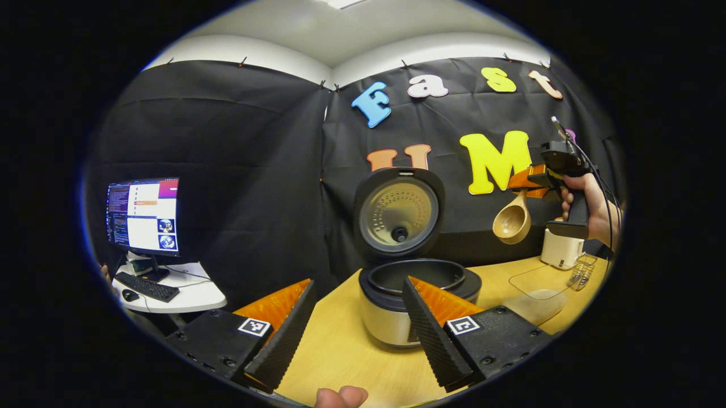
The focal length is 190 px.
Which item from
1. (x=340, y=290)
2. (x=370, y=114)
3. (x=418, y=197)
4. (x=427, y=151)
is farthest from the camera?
(x=370, y=114)

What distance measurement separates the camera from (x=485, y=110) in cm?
56.6

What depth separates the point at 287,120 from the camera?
0.853m

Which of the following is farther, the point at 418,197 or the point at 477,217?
the point at 477,217

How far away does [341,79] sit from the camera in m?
1.384

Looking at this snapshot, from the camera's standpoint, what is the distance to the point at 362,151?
917 millimetres

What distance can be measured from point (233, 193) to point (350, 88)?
1018 mm

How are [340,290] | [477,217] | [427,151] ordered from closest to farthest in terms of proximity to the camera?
1. [340,290]
2. [477,217]
3. [427,151]

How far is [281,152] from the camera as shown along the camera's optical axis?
0.836m

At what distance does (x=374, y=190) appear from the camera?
37.1 centimetres

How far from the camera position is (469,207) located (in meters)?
0.630

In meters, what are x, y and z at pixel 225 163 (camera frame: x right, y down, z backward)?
(-0.605, -0.215, -0.628)

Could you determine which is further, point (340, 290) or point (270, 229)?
point (270, 229)

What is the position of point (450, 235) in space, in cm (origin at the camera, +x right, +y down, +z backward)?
(35.8, 13.6, -65.9)

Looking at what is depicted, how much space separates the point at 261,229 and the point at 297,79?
1062 millimetres

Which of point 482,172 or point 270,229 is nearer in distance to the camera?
point 482,172

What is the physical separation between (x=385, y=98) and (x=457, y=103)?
0.403 metres

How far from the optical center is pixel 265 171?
30.81 inches

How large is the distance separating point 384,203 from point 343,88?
111.5 cm

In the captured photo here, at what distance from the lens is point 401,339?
0.218 metres

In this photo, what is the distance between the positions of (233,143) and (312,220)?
608 millimetres

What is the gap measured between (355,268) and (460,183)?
681 mm

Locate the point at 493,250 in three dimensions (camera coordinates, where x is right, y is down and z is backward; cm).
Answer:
(54.7, 21.1, -58.1)
